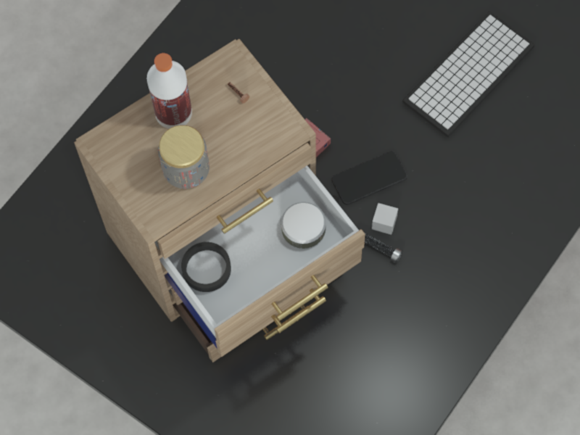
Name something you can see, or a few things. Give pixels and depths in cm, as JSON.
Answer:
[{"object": "jar", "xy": [183, 156], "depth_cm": 244.7}, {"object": "can", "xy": [303, 225], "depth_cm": 264.4}]

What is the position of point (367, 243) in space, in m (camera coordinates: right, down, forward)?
(0.163, 0.054, 2.938)

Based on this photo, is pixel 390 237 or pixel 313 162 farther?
pixel 390 237

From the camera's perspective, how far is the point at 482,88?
10.086ft

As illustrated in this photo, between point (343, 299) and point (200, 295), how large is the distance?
39.5 centimetres

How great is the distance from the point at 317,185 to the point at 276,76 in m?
0.53

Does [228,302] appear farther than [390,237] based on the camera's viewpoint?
No

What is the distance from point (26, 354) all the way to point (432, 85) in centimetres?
138.3

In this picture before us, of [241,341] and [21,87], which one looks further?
[21,87]

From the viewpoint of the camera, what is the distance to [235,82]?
261.4cm

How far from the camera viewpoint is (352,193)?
299.2 centimetres

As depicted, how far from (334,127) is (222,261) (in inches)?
21.32

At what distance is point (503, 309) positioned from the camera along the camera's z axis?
9.495 ft

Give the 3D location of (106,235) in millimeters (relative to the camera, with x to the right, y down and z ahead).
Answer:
(-389, 39, 2973)

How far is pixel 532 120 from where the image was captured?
306.0 centimetres

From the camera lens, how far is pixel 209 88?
8.565 ft

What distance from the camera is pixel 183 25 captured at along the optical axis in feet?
10.40

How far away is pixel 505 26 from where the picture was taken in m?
3.13
